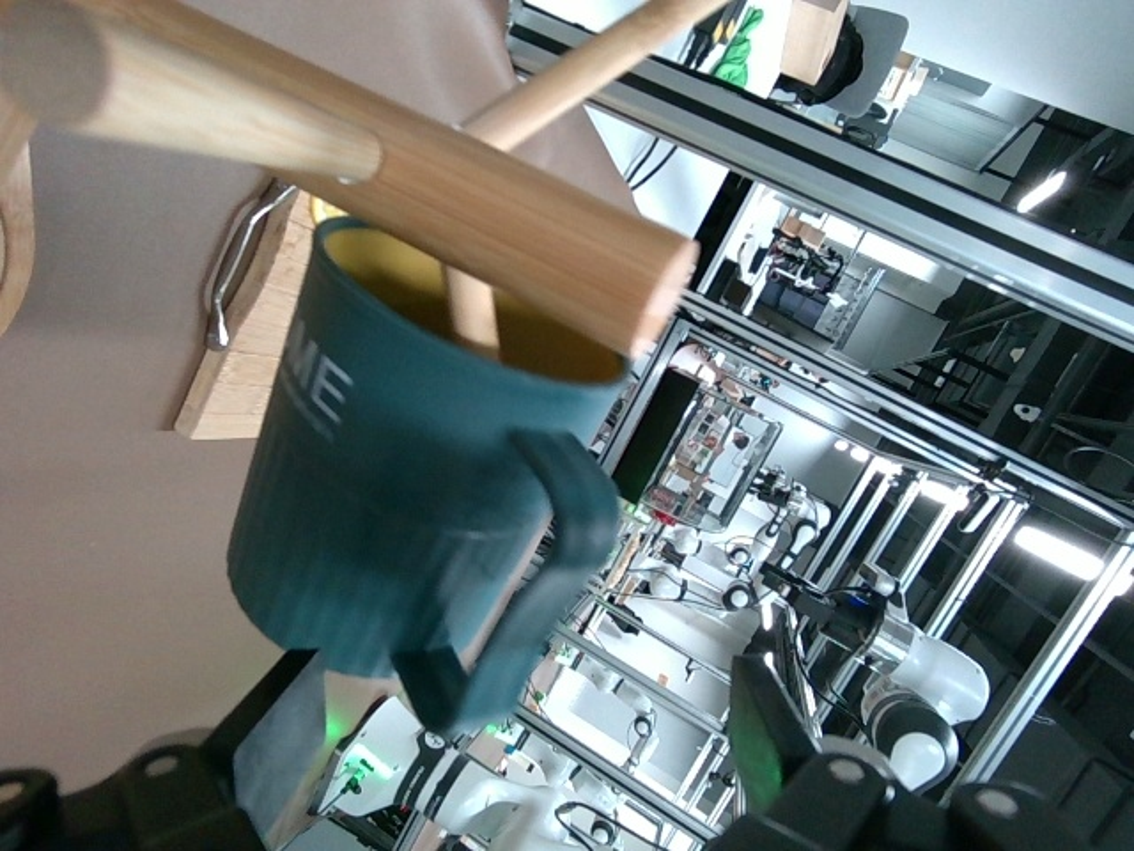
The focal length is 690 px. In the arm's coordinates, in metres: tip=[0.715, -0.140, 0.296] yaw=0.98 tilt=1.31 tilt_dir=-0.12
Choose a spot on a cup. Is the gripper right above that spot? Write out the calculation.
Cup: at (390, 515)
Spot straight below the gripper: (462, 650)
Offset right in the image ~ 0.013 m (as if seen from straight overhead; perspective puts the point's pixel left of the landing spot)
Offset up in the image ~ 0.040 m
Image right, in the arm's axes = (cos(yaw), sin(yaw)) = (cos(0.98), sin(0.98)) = (0.557, 0.830)
Image up, in the arm's axes = (-sin(yaw), cos(yaw)) = (-0.830, 0.557)
Move = offset right * image right + offset up * image up = 0.013 * (0.557, 0.830) + 0.040 * (-0.830, 0.557) = (-0.026, 0.033) m
Target = tip + move = (0.715, -0.140) + (-0.026, 0.033) = (0.689, -0.107) m
Distance to move = sqrt((-0.026)**2 + 0.033**2) = 0.042 m
Lined up (within 0.02 m)? 0.042 >= 0.02, so no
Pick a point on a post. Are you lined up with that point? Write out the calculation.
Post: at (443, 160)
Spot straight below the gripper: (462, 650)
Offset right in the image ~ 0.067 m (as if seen from straight overhead; perspective puts the point's pixel left of the landing spot)
Offset up in the image ~ 0.083 m
Image right, in the arm's axes = (cos(yaw), sin(yaw)) = (cos(0.98), sin(0.98)) = (0.557, 0.830)
Image up, in the arm's axes = (-sin(yaw), cos(yaw)) = (-0.830, 0.557)
Move = offset right * image right + offset up * image up = 0.067 * (0.557, 0.830) + 0.083 * (-0.830, 0.557) = (-0.032, 0.102) m
Target = tip + move = (0.715, -0.140) + (-0.032, 0.102) = (0.683, -0.038) m
Distance to move = sqrt((-0.032)**2 + 0.102**2) = 0.107 m
Lined up (within 0.02 m)? 0.107 >= 0.02, so no
